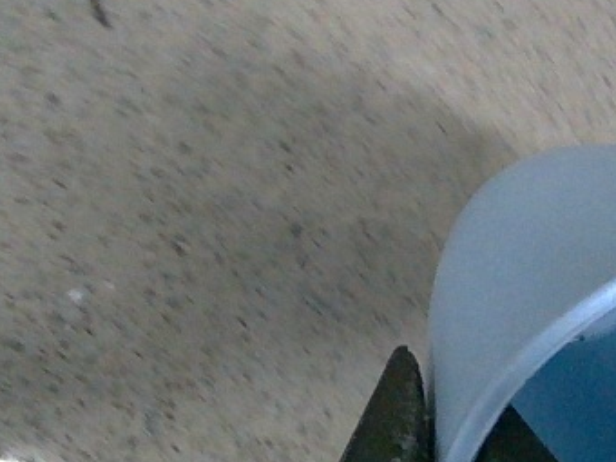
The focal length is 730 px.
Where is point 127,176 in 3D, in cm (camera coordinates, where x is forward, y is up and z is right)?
(20.8, 1.5, -5.0)

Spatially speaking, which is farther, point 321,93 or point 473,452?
point 321,93

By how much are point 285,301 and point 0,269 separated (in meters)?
0.077

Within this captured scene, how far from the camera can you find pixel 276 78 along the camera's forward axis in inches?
8.79

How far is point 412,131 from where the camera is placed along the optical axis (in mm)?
232

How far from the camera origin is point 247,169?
217 millimetres

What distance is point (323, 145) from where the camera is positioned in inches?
8.82

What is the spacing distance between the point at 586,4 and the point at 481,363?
0.720 ft

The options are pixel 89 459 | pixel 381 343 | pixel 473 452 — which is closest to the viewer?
pixel 473 452

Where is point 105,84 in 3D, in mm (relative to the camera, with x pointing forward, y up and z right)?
(210, 41, -57)

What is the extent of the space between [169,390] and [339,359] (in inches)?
1.97

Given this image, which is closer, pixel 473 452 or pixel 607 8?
pixel 473 452

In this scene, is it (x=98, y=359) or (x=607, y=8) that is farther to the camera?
(x=607, y=8)

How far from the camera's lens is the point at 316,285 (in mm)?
217

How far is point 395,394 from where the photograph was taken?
0.087m

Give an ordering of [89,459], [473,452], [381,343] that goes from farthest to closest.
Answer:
1. [381,343]
2. [89,459]
3. [473,452]

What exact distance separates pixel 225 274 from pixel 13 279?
5.6cm

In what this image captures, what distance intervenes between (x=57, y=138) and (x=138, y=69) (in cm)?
3.0

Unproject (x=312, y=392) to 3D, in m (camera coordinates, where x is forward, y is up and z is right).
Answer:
(0.213, -0.047, 0.002)

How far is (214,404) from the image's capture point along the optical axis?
20.5 cm

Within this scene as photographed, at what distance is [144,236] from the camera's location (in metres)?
0.206

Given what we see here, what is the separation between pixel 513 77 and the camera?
9.63 inches

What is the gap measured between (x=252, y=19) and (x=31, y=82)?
0.067m
